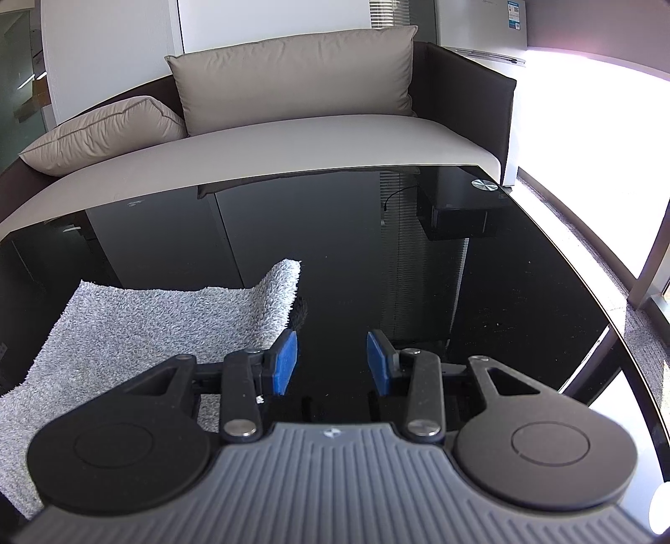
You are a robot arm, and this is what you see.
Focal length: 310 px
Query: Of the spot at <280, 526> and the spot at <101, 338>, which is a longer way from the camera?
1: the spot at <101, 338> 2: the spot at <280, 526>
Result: 1
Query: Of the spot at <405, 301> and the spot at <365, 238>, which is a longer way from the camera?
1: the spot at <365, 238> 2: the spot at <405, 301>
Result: 1
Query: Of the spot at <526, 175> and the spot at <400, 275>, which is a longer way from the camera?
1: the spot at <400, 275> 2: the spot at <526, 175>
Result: 2
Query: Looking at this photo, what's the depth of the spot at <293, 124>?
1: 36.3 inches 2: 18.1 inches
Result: 1
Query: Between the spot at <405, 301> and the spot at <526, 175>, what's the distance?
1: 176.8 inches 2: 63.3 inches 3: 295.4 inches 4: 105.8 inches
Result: 2
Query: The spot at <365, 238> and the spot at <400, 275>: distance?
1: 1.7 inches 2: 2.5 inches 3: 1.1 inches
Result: 2
